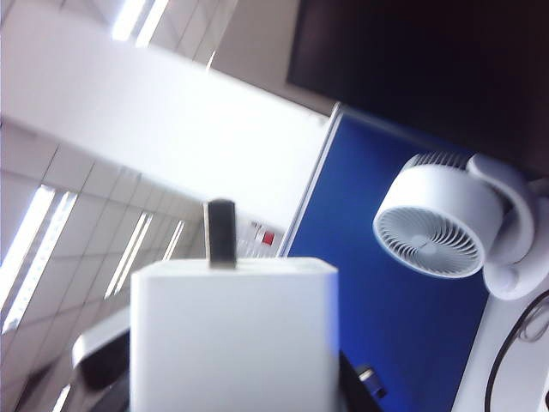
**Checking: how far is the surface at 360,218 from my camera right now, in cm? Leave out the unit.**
75.1

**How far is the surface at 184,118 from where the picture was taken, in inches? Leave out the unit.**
65.7

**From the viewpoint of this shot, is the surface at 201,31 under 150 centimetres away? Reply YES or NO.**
NO

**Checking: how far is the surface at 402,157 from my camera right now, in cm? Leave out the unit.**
76.8

